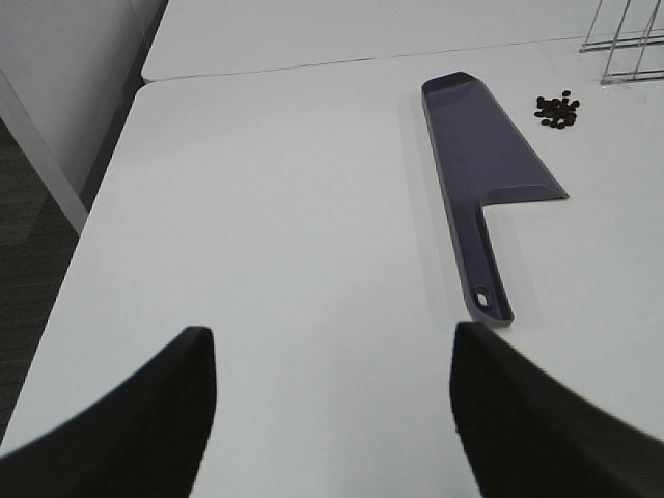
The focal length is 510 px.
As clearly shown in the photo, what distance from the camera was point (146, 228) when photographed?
0.497 meters

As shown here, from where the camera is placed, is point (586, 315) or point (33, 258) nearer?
point (586, 315)

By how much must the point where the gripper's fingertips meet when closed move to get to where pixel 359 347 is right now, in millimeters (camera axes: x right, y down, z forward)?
(23, 62, 277)

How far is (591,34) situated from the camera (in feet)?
2.171

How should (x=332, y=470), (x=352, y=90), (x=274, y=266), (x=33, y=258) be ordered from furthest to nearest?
(x=33, y=258) > (x=352, y=90) > (x=274, y=266) > (x=332, y=470)

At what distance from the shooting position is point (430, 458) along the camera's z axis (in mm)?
342

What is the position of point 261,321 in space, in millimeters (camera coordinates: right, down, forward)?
(-56, 78, 420)

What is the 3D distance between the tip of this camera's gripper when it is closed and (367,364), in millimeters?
279

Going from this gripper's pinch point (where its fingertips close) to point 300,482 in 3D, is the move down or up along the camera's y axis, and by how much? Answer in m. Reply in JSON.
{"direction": "down", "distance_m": 0.136}

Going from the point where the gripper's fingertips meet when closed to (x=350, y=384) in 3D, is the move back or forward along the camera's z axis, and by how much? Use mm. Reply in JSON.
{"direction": "forward", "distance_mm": 259}

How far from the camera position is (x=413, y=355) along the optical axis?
39.1 centimetres

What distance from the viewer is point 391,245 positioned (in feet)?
1.514

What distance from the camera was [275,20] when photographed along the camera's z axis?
0.746 metres

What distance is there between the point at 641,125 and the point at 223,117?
0.457 m

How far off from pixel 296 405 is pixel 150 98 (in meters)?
0.439

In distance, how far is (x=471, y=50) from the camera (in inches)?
25.86

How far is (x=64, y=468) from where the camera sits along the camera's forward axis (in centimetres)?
6.6

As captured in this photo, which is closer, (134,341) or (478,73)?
(134,341)

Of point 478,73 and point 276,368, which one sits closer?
point 276,368

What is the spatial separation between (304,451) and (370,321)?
111 millimetres

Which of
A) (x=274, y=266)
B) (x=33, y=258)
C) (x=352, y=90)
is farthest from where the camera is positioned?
(x=33, y=258)

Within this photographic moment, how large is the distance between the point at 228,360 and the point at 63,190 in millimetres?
314

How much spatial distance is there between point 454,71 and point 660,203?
10.88 inches

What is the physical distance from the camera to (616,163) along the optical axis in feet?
1.675

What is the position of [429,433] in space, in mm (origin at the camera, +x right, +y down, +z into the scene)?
(68, 141, 352)

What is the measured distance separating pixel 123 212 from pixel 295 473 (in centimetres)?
30.7

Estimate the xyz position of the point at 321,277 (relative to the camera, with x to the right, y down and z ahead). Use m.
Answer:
(-0.008, 0.044, 0.444)
